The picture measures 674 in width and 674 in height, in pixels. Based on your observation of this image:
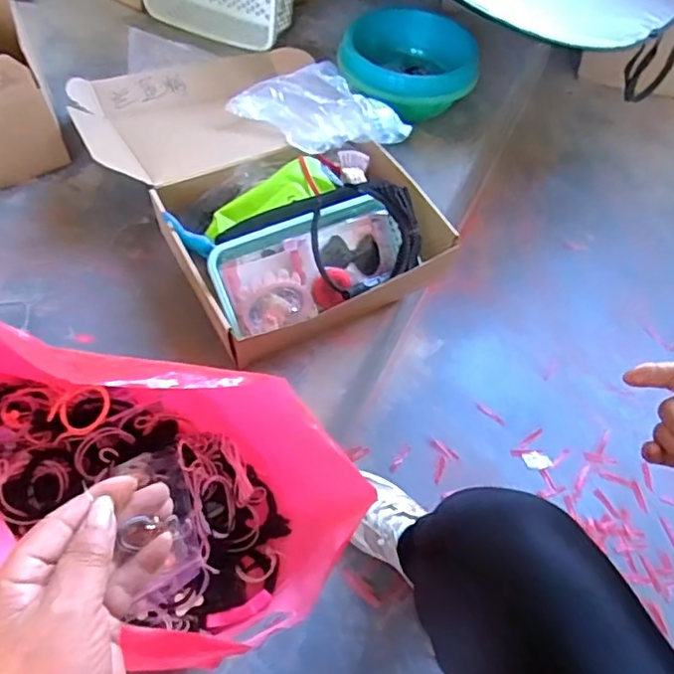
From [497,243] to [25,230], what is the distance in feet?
2.64

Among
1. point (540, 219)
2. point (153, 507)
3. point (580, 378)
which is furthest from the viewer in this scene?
point (540, 219)

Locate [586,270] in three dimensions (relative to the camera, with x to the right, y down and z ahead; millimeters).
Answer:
(475, -126, 1131)

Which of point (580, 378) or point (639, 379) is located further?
point (580, 378)

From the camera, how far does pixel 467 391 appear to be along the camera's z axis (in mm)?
948

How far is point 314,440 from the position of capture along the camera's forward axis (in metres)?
0.51

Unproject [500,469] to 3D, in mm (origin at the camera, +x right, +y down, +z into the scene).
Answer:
(240, 195, 869)

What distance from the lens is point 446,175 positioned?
39.59 inches

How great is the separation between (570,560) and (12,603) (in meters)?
0.30

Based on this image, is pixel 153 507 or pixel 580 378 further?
pixel 580 378

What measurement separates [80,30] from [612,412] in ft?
3.94

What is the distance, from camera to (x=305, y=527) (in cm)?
54.1

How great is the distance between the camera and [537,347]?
1.02 metres

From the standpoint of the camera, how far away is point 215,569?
1.745 feet

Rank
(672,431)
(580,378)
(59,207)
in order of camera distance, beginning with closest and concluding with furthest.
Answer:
(672,431), (59,207), (580,378)

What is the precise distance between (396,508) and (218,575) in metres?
0.29

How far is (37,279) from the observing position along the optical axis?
0.79 m

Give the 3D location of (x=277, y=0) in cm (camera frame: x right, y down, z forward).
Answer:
(-10.9, -62.0, 109.2)

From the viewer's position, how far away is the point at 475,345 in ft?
3.30

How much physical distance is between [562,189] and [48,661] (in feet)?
4.15

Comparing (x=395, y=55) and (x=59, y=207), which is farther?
(x=395, y=55)

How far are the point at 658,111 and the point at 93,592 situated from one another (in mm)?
1694

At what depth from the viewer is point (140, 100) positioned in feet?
3.26
